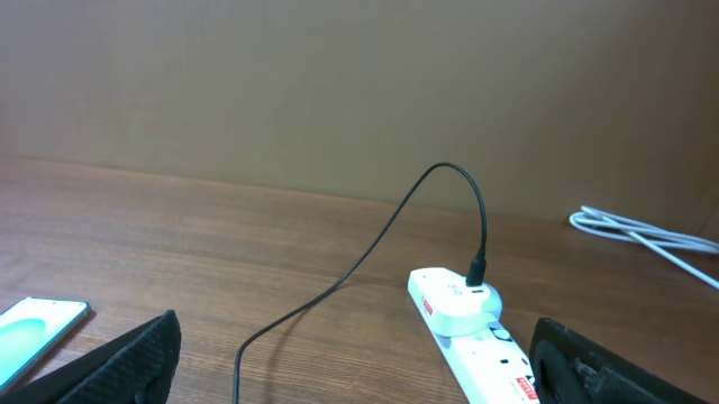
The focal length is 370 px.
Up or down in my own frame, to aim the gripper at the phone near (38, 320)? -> It's down in the gripper's frame.
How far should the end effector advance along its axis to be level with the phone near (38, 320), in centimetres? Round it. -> Something like 18 centimetres.
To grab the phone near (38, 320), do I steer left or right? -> It's left for the phone near (38, 320).
